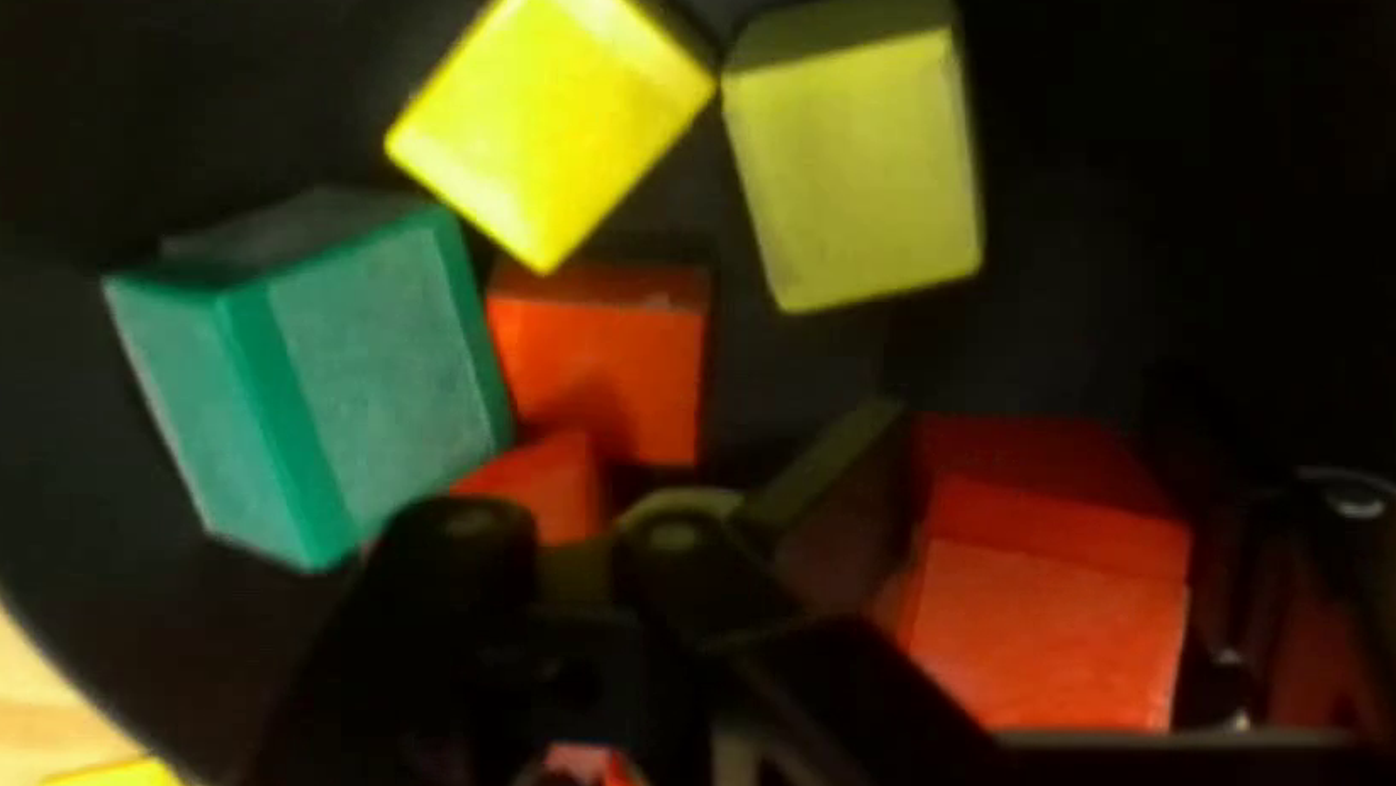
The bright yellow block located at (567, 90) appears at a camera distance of 161 millimetres.
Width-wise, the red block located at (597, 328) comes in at 29 millimetres.
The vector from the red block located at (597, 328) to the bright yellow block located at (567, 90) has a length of 34 millimetres.
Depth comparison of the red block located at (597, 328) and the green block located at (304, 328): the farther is the red block.
